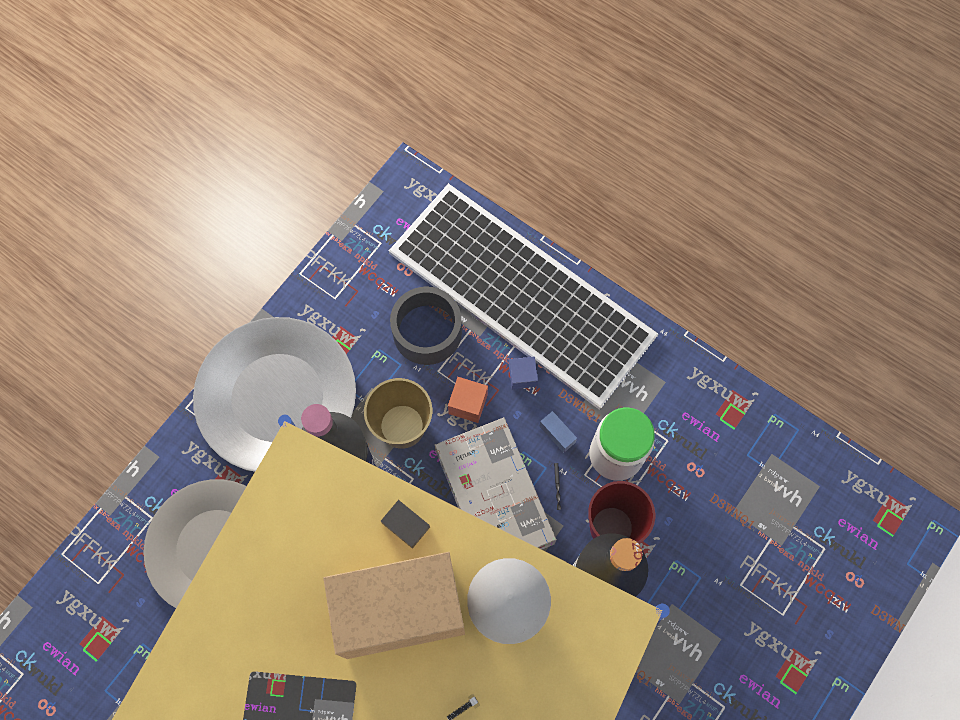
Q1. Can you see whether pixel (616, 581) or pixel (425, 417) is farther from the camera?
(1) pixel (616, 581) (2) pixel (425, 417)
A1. 2

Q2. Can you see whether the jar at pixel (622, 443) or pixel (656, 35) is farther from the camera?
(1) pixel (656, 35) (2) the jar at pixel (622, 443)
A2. 1

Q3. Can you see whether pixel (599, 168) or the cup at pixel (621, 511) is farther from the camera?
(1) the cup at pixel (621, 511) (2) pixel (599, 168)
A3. 2

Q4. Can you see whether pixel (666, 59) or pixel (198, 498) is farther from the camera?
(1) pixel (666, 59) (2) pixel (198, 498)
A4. 1

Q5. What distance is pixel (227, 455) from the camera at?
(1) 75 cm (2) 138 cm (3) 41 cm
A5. 2

